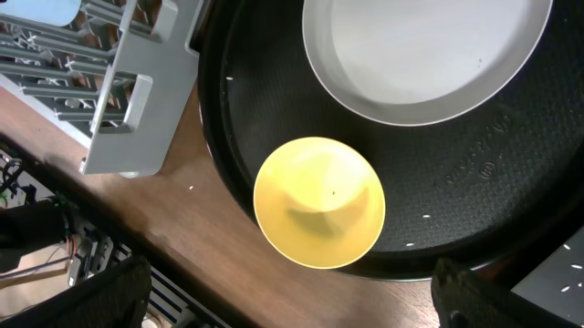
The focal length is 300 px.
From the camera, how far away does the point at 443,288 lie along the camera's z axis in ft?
0.288

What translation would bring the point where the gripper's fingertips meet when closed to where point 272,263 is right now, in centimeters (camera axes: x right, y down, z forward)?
(-1.9, 8.2, 24.8)

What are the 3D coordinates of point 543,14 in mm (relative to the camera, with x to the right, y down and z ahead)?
(189, -111, 219)

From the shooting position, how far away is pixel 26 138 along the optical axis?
1.471 feet

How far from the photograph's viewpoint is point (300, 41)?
0.295 meters

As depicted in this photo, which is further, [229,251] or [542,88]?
[229,251]

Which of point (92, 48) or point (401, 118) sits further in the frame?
point (92, 48)

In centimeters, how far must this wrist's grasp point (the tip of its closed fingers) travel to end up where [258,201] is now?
19.0

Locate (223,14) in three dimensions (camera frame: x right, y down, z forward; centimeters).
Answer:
(-6.9, -15.4, 30.5)

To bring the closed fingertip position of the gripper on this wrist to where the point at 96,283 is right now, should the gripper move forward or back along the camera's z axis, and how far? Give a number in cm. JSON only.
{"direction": "back", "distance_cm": 2.3}

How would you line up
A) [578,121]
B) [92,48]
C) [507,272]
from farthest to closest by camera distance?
[92,48], [507,272], [578,121]

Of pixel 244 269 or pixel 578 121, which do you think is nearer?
pixel 578 121

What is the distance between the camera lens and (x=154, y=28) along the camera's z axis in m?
0.269

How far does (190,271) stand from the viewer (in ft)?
1.253

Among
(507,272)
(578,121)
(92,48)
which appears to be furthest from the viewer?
(92,48)

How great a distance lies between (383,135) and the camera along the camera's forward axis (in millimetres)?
282

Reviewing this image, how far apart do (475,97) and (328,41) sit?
13.8 centimetres

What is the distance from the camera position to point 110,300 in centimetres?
7.5

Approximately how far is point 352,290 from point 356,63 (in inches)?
9.20

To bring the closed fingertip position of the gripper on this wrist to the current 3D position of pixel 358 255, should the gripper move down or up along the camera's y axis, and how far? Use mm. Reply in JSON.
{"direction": "down", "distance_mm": 46}

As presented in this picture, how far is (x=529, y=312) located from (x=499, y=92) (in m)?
0.243

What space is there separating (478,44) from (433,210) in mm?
149

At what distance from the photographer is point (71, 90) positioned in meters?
0.372

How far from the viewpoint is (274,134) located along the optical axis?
31.9 centimetres

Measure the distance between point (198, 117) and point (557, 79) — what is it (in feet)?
1.112

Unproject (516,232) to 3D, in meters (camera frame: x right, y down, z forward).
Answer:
(0.195, 0.060, 0.252)

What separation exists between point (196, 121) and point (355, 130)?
184mm
